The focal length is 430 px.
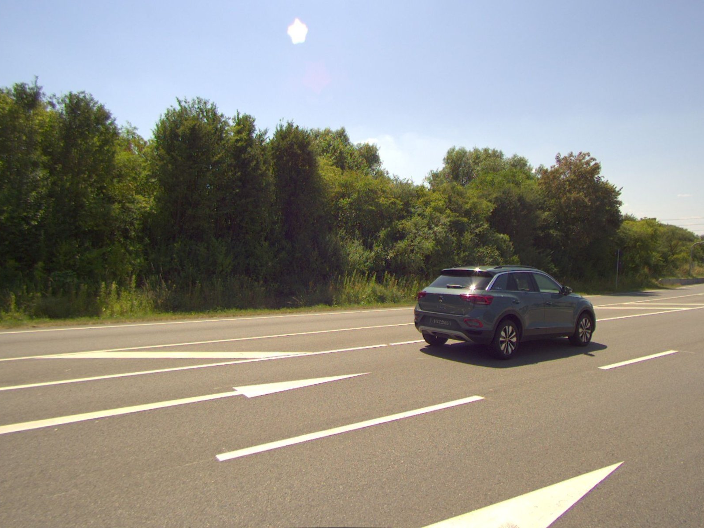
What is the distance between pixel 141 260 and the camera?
50.9ft

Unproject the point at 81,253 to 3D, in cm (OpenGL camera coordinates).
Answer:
(-899, 33, -1418)

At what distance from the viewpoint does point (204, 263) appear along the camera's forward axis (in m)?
16.7

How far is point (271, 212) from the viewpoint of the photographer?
20.1 meters

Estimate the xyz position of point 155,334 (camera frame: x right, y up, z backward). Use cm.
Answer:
(-412, -141, -896)

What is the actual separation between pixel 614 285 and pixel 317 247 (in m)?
29.2

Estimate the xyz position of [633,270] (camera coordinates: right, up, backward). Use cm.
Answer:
(2961, -65, -4638)

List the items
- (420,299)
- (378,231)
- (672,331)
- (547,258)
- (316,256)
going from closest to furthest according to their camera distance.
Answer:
(420,299)
(672,331)
(316,256)
(378,231)
(547,258)

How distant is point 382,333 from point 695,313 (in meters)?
14.0

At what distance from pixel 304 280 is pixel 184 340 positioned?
36.1ft

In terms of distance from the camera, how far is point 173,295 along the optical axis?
14806mm

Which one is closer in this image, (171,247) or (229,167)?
(171,247)

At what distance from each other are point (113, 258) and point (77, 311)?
9.74ft

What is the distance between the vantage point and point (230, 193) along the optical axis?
1776cm

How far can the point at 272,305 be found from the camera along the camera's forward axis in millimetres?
17468

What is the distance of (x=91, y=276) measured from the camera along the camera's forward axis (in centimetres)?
1438

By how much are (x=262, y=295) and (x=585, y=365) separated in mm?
13177

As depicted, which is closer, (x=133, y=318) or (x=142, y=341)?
(x=142, y=341)

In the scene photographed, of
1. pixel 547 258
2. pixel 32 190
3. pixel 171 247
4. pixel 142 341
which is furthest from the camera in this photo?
pixel 547 258

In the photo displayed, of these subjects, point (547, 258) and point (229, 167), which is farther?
point (547, 258)

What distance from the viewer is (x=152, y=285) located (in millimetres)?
14866

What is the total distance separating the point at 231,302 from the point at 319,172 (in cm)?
790

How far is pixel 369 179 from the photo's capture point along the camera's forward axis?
80.7ft
